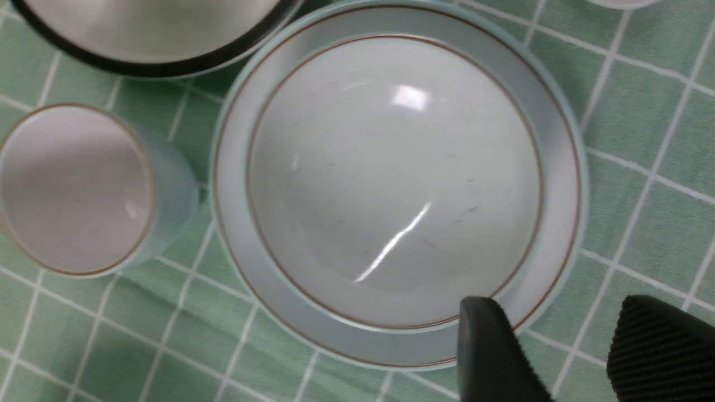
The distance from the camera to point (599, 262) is 24.9 cm.
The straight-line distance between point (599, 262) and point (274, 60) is 18.8 cm.
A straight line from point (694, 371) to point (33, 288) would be 31.6 cm long.
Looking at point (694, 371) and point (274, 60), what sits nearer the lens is point (694, 371).
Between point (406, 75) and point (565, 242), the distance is 11.0 cm.
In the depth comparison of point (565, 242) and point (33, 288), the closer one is point (565, 242).
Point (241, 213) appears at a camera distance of 25.4 cm.
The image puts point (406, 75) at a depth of 25.0 cm.
